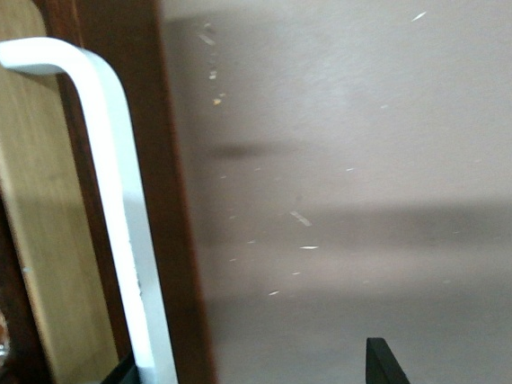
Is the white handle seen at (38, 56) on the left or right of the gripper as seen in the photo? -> left
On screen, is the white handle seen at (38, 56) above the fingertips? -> yes
